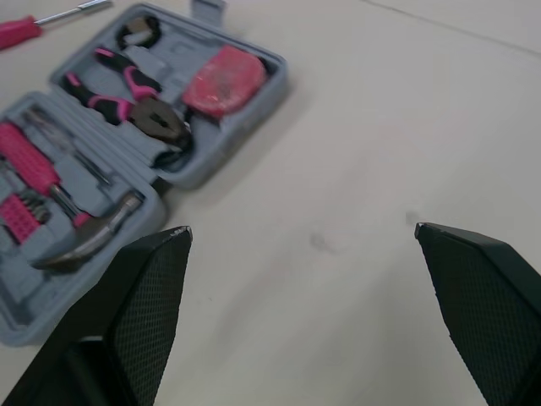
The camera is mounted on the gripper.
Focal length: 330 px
Prompt: the camera and the point at (268,266) less than 300 mm apart?
Response: Yep.

Prompt: Checking: how far is the point at (489,372) from my camera right now? I need it in millimeters. Leave out the unit.
Response: 69

Prompt: Which of the point at (275,216) and the point at (90,96) is at the greater distance from the camera?
Response: point at (90,96)

Prompt: Let me know the depth of the point at (513,316). I need it in millimeters. Leave out the unit.
Response: 61

Prompt: Calculate the distance from the point at (489,372) to the point at (513,316). I need it in millimeters. Leave out the unit.
Response: 16

Prompt: Could you figure out which of the point at (83,231) and the point at (355,391) is farther away?
Response: point at (83,231)

Prompt: distance the point at (90,96) and the point at (268,266)
I need it in millimeters. Leave out the unit.
Response: 213

